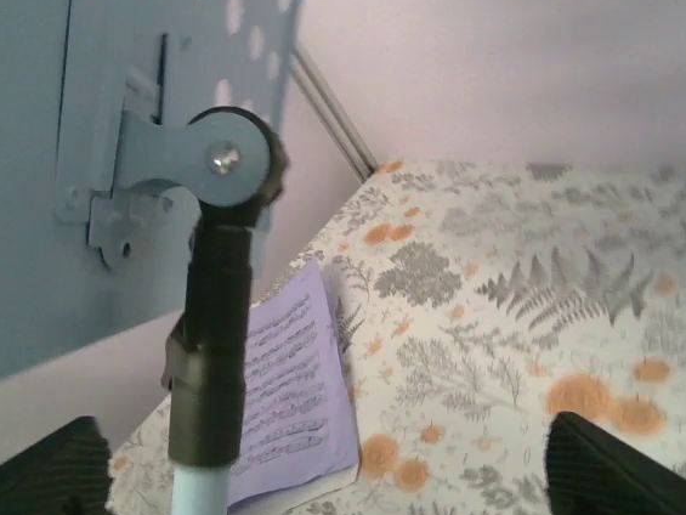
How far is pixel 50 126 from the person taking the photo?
13.9 centimetres

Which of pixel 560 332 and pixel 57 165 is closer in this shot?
pixel 57 165

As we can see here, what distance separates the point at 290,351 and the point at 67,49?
517mm

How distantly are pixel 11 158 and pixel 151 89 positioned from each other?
0.06 metres

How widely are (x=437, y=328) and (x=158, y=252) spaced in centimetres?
37.6

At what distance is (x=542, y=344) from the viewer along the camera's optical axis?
453mm

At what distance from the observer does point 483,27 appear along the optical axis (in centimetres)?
53.8

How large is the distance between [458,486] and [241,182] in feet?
1.09

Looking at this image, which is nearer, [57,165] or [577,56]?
[57,165]

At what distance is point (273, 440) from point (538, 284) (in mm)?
302

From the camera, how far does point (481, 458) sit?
1.336ft

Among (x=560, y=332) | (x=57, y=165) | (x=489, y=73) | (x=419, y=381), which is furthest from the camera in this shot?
(x=489, y=73)

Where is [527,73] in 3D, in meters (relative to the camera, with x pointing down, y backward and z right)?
(-0.189, -0.546, 0.190)

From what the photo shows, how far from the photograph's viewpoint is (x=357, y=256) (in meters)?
0.70

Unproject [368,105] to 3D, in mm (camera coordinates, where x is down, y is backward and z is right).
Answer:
(-225, -777, 37)

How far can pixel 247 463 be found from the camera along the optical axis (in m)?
0.52

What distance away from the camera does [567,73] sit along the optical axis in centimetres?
51.5

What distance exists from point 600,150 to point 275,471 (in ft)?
1.53

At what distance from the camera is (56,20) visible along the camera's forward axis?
136mm

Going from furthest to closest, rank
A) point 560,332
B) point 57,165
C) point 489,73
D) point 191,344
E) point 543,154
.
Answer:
1. point 543,154
2. point 489,73
3. point 560,332
4. point 191,344
5. point 57,165

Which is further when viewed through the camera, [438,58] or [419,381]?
[438,58]

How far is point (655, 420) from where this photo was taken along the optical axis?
36.2 cm

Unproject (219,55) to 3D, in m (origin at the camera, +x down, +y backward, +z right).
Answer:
(-0.086, -0.221, -0.053)
